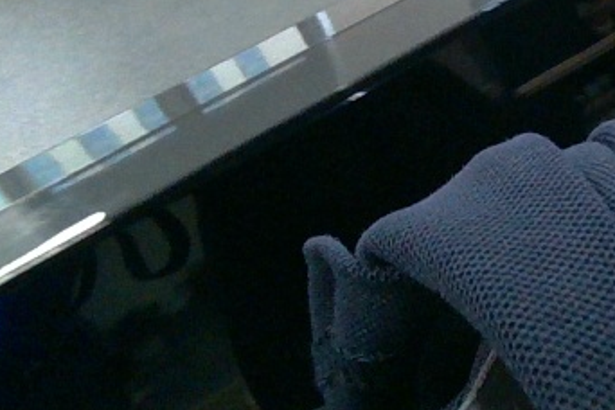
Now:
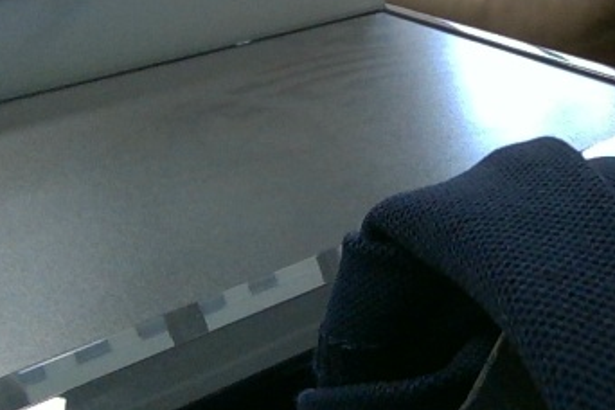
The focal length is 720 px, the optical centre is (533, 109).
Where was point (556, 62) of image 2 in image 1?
out of view
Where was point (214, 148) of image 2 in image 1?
out of view
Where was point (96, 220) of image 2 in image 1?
[19, 50]
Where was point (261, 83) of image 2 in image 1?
out of view
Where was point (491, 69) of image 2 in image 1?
out of view
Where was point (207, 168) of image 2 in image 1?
out of view
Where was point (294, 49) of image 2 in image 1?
out of view
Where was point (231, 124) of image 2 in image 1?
out of view
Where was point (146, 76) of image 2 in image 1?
out of view
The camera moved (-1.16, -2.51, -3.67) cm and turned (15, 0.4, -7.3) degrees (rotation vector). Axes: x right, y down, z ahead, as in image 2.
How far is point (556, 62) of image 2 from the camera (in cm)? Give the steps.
Match in image 1: out of view, so can't triangulate
Depth by eye ~ 46.6 cm
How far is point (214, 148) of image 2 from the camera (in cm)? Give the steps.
Match in image 1: out of view, so can't triangulate
Depth by eye ~ 39.7 cm
